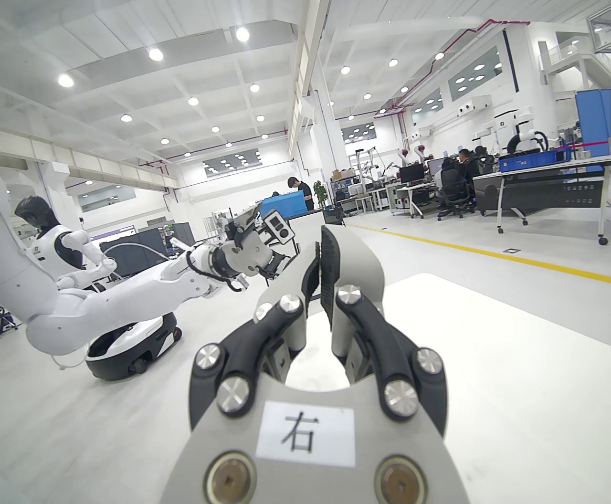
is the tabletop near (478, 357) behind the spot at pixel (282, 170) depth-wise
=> no
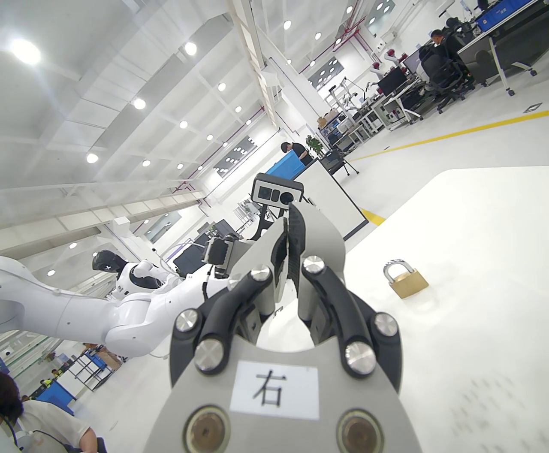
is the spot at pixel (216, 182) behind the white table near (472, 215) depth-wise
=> yes
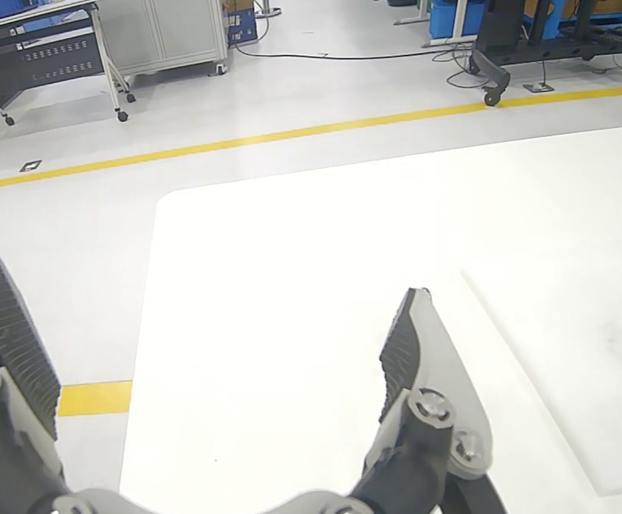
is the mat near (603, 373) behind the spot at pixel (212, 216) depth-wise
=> no
